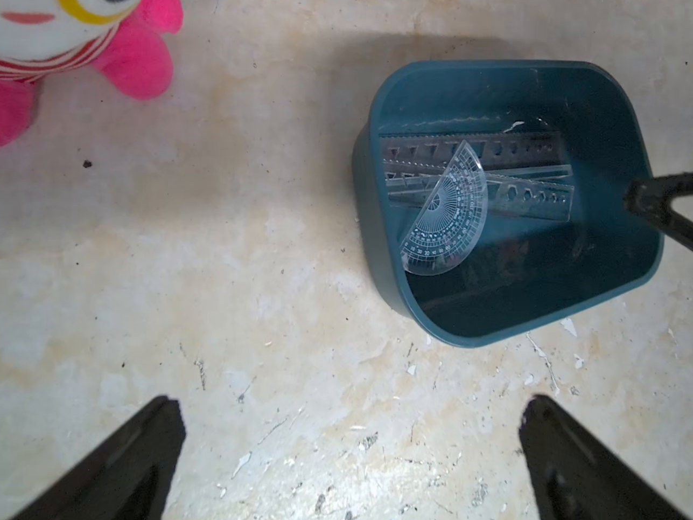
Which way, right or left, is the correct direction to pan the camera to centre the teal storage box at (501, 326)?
right
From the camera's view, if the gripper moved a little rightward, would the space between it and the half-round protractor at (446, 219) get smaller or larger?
smaller
